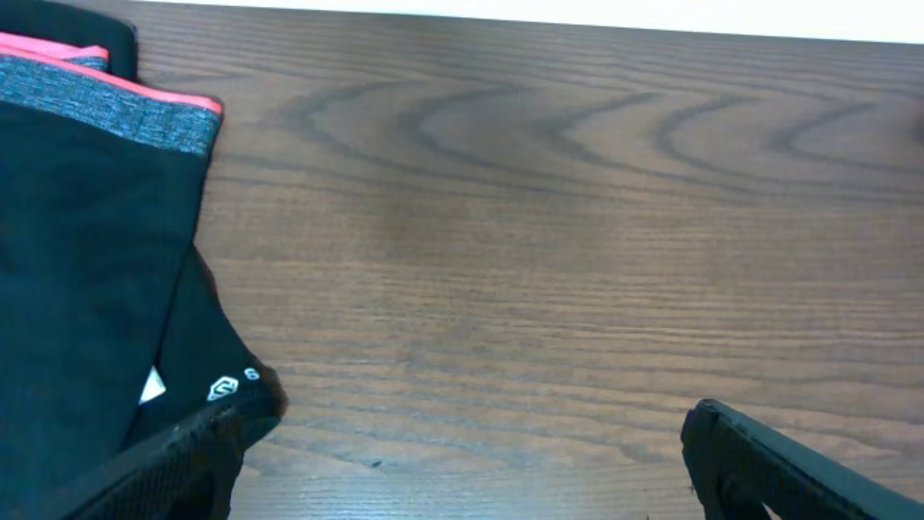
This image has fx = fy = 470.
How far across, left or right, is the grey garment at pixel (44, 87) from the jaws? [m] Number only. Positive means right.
-0.286

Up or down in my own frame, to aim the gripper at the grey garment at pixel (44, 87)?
up

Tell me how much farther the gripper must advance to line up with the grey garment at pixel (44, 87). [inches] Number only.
10.3

